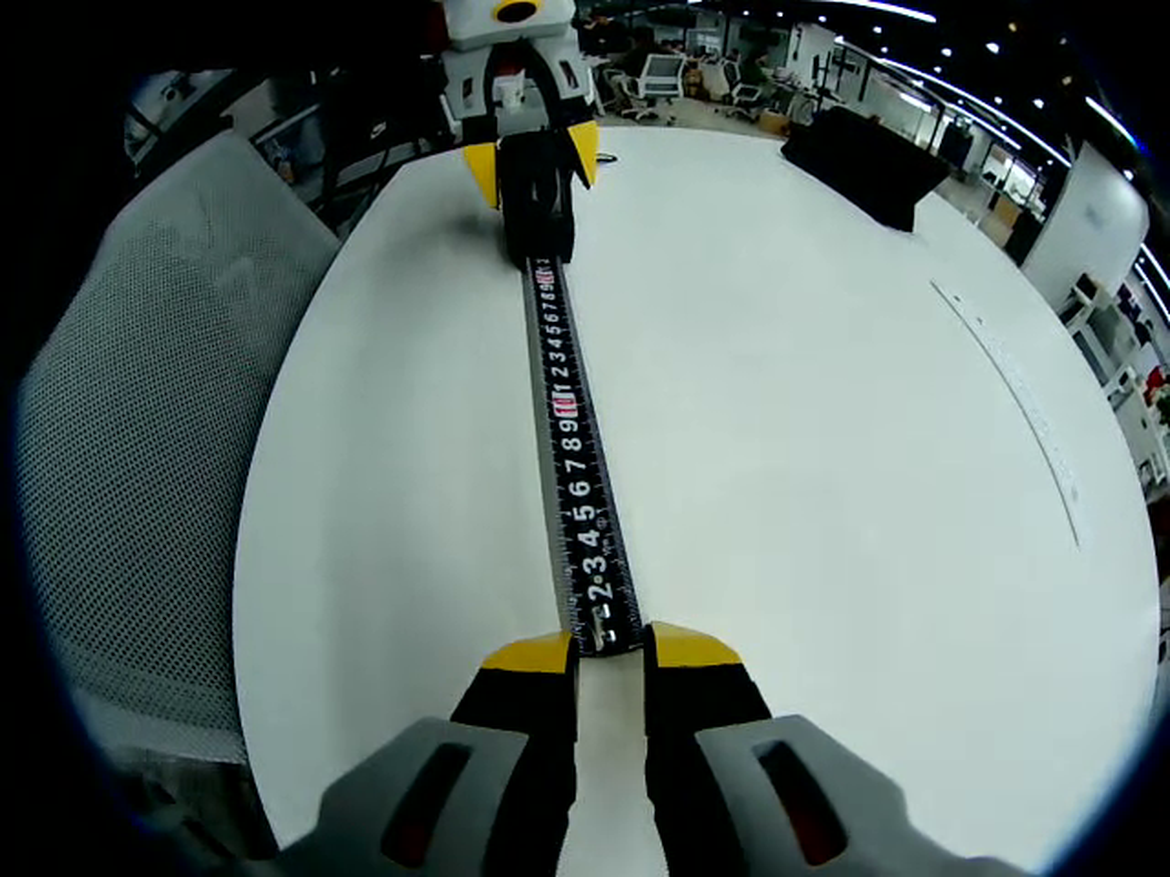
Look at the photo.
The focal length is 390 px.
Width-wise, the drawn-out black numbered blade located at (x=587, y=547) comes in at 2.4 cm.
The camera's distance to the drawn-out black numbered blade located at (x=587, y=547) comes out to 13.6 cm.
